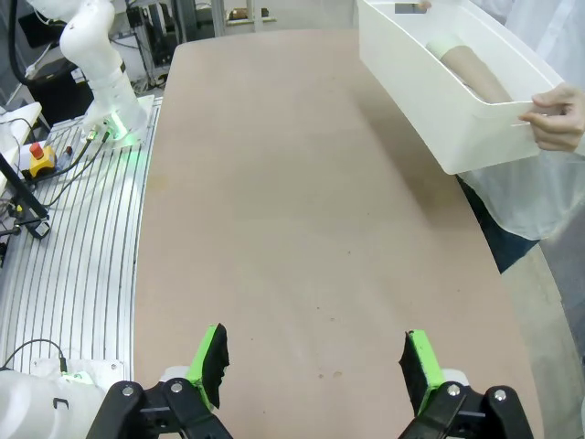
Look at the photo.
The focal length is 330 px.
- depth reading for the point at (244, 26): 308.0 cm
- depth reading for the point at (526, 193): 51.8 cm
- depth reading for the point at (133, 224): 70.9 cm
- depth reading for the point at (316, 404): 39.2 cm
